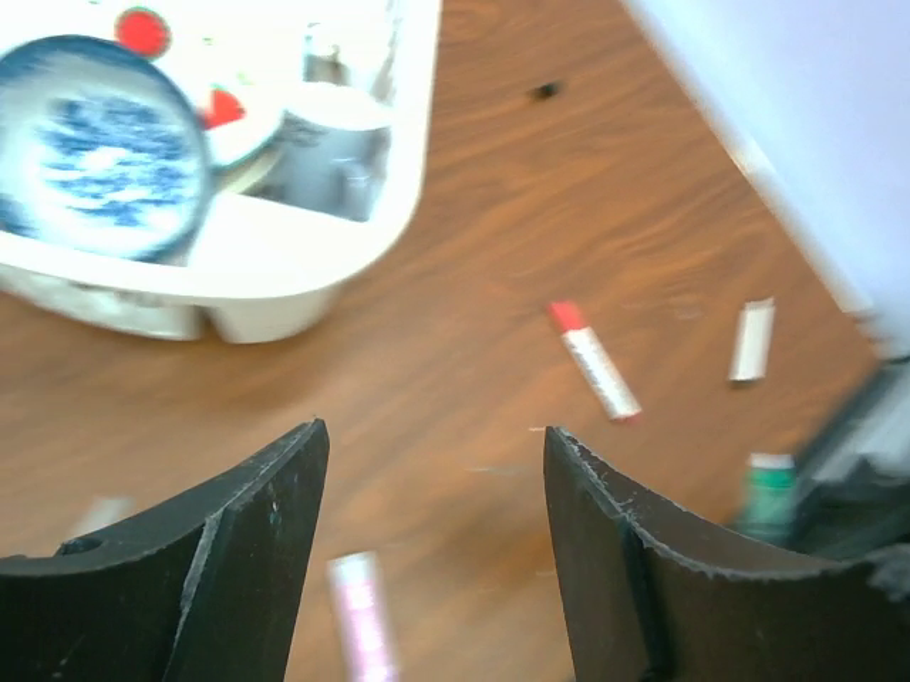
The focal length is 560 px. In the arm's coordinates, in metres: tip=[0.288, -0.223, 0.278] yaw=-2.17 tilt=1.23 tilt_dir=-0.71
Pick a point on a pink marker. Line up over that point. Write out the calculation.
Pink marker: pixel (602, 375)
Where the gripper would land: (332, 512)
Offset right in the image ≈ 0.221 m
Offset up in the image ≈ 0.121 m
Image right, in the arm's axes = (cos(yaw), sin(yaw)) = (cos(-2.17), sin(-2.17)) = (-0.564, -0.826)
Image up, in the arm's axes = (-sin(yaw), cos(yaw)) = (0.826, -0.564)
Move = offset right × image right + offset up × image up = 0.221 × (-0.564, -0.826) + 0.121 × (0.826, -0.564) = (-0.025, -0.251) m
New position = tip + move = (0.288, -0.223) + (-0.025, -0.251) = (0.263, -0.474) m
Distance to move = √((-0.025)² + (-0.251)²) = 0.252 m
Lined up before moving (within 0.02 m)? 0.252 ≥ 0.02, so no
